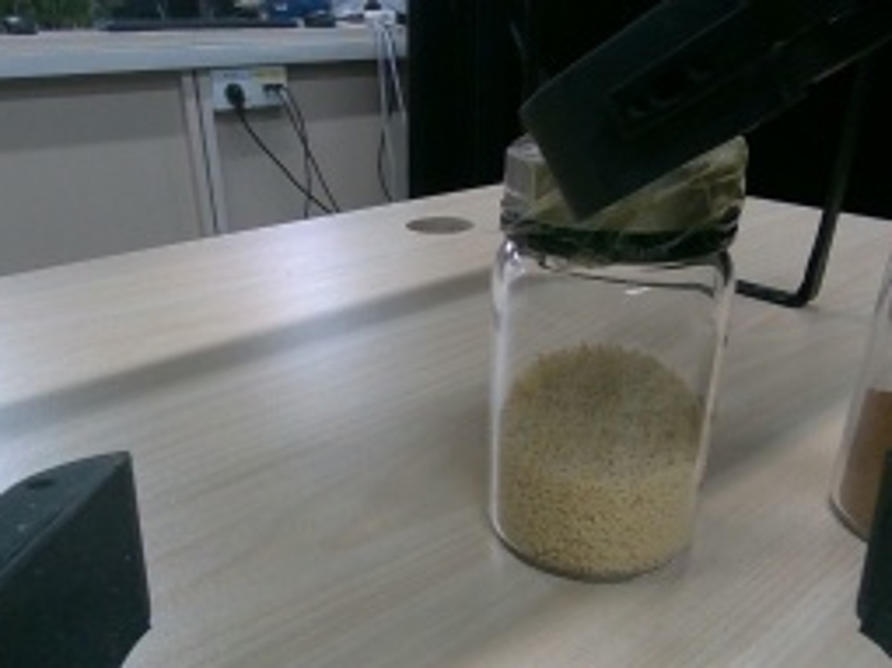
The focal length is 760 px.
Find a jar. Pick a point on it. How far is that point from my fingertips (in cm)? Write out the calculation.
Where the fingertips would meet: pixel (504, 470), depth ~ 11.4 cm
Jar: pixel (613, 285), depth ~ 16.7 cm
Ahead = object depth - fingertip depth = 16.7 - 11.4 = 5.3 cm
Right of the fingertips ~ 2.9 cm
Down from the fingertips ~ -3.7 cm
Distance = sqrt(ahead**2 + right**2 + down**2) = sqrt(5.3**2 + 2.9**2 + (-3.7)**2) = 7.1 cm
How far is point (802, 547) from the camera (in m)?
0.215
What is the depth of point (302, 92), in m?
1.685
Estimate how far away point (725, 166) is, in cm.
16.0
